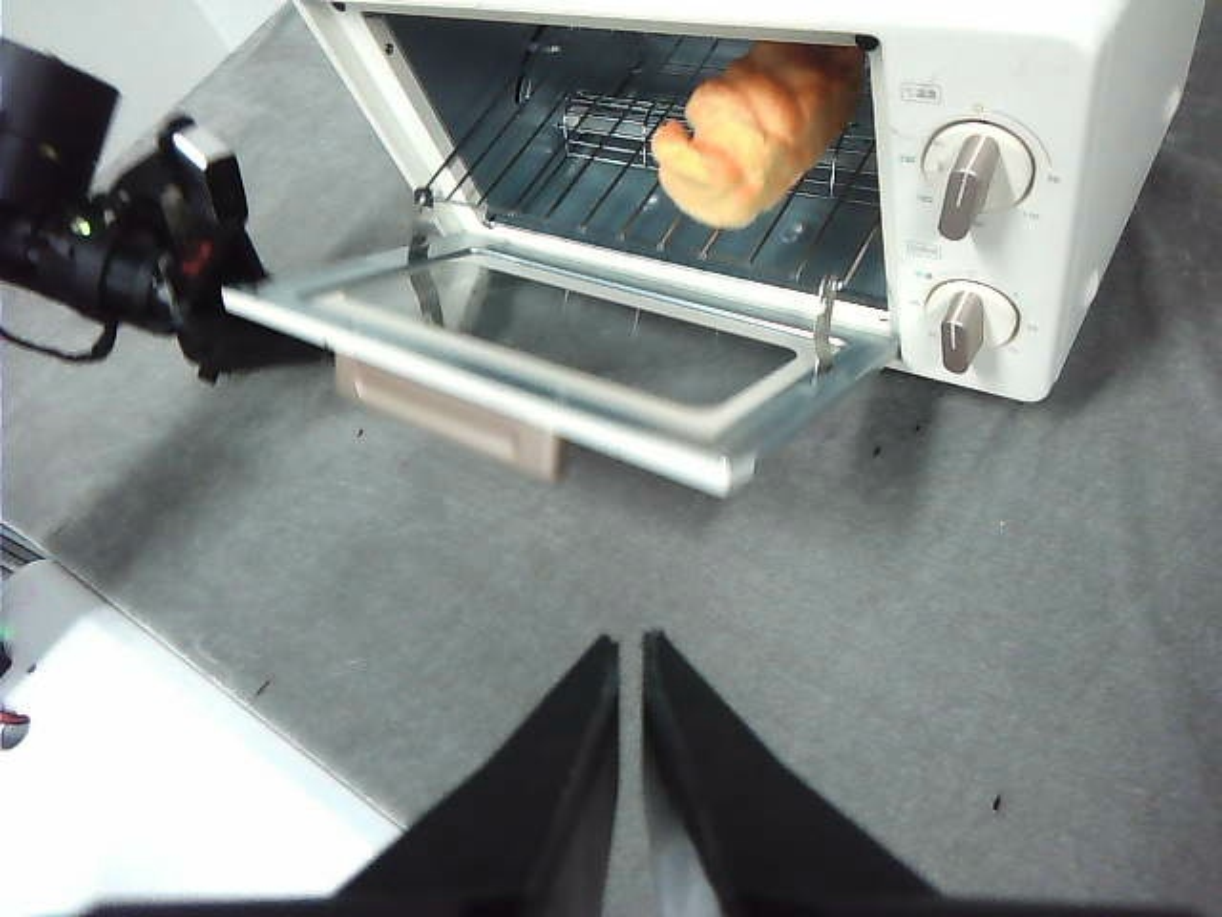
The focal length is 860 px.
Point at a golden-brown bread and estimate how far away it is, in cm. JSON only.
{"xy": [753, 125], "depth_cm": 37.0}
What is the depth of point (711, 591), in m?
0.404
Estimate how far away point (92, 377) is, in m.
0.638
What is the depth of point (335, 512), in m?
0.498
